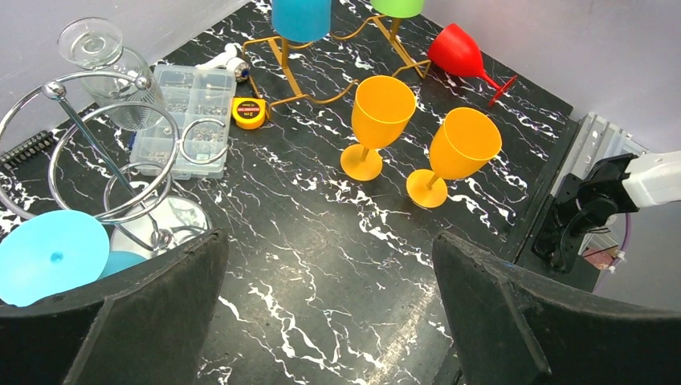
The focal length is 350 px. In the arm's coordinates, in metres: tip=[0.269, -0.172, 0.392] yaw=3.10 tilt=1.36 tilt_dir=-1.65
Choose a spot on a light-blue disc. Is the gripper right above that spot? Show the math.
Light-blue disc: pixel (55, 249)
Spot straight below the gripper: (290, 332)
Offset right in the picture ≈ -0.187 m
Offset up in the picture ≈ 0.030 m
Picture right, in the arm's axes = (cos(yaw), sin(yaw)) = (cos(3.10), sin(3.10)) = (-0.999, 0.042)
Picture up, in the arm's axes = (-sin(yaw), cos(yaw)) = (-0.042, -0.999)
Move = offset right × picture right + offset up × picture up = -0.187 × (-0.999, 0.042) + 0.030 × (-0.042, -0.999) = (0.186, -0.038) m
New position = tip + move = (0.269, -0.172) + (0.186, -0.038) = (0.455, -0.210) m
Length of the move = √(0.186² + (-0.038)²) = 0.190 m
Lined up (within 0.02 m)? 0.190 ≥ 0.02, so no
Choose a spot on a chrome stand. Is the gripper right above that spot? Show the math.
Chrome stand: pixel (176, 220)
Spot straight below the gripper: (290, 332)
Offset right in the picture ≈ -0.176 m
Offset up in the picture ≈ 0.150 m
Picture right, in the arm's axes = (cos(yaw), sin(yaw)) = (cos(3.10), sin(3.10)) = (-0.999, 0.042)
Picture up, in the arm's axes = (-sin(yaw), cos(yaw)) = (-0.042, -0.999)
Move = offset right × picture right + offset up × picture up = -0.176 × (-0.999, 0.042) + 0.150 × (-0.042, -0.999) = (0.170, -0.157) m
New position = tip + move = (0.269, -0.172) + (0.170, -0.157) = (0.439, -0.329) m
Length of the move = √(0.170² + (-0.157)²) = 0.231 m
Lined up (within 0.02 m)? 0.231 ≥ 0.02, so no
